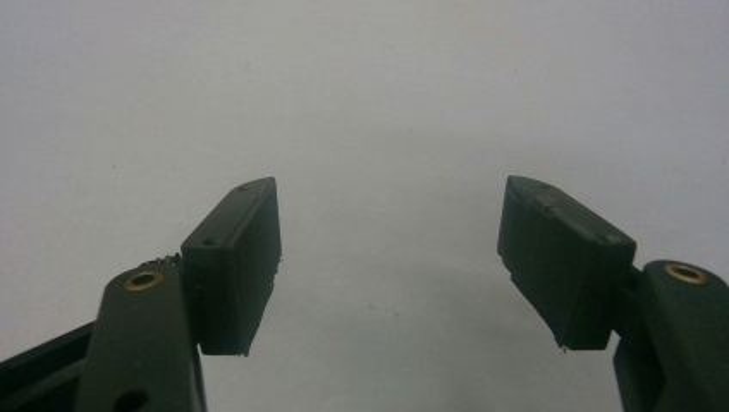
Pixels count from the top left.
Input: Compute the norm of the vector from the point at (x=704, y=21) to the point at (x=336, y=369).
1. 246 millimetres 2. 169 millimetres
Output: 1. 246 millimetres
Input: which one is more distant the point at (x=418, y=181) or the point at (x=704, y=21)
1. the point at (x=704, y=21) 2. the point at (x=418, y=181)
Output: 1. the point at (x=704, y=21)
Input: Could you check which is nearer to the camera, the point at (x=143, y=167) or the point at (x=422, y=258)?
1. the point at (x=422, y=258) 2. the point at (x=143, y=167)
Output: 1. the point at (x=422, y=258)
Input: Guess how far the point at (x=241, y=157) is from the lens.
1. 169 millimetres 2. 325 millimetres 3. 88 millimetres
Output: 1. 169 millimetres
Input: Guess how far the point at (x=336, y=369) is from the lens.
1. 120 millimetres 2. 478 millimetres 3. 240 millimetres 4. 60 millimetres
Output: 1. 120 millimetres
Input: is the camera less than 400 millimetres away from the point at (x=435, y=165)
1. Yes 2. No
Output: 1. Yes
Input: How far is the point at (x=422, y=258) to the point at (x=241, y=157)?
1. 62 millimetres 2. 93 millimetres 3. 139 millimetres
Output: 2. 93 millimetres
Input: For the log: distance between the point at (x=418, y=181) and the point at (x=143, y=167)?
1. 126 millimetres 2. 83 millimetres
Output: 1. 126 millimetres
